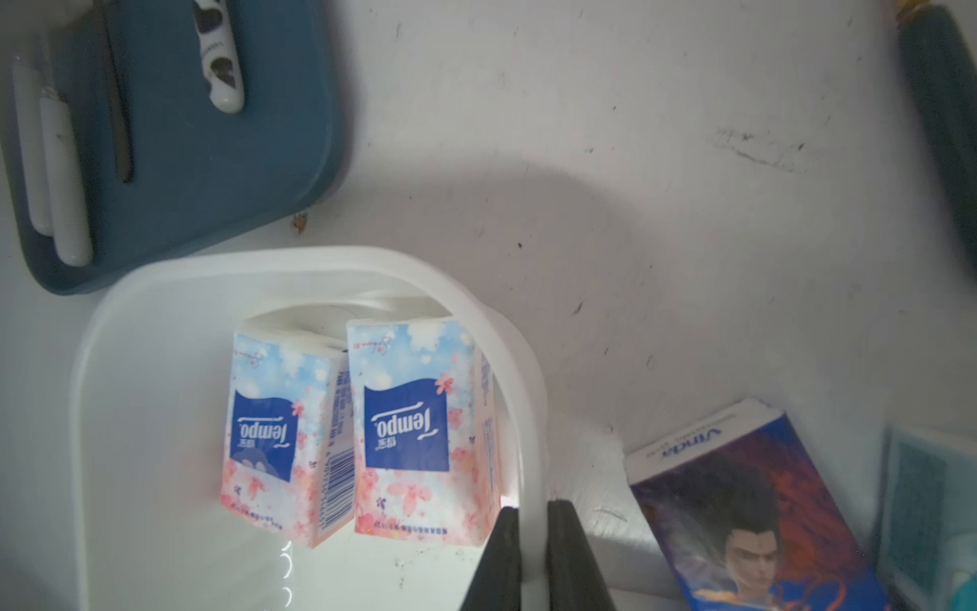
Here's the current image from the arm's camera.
Seen from the wrist camera, the white rounded plastic storage box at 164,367 is offset from the fingertips by 13.3 centimeters left.
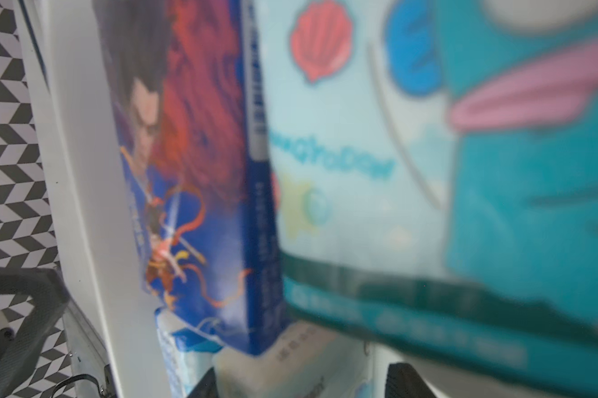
Seen from the wrist camera, the blue cartoon packet at 170,1 is offset from the fingertips by 2.4 centimeters left.
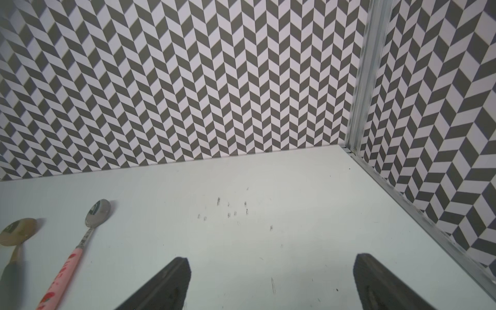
Seen from the wrist camera, the pink-handled spoon is offset from the fingertips by 26.7 centimeters left.
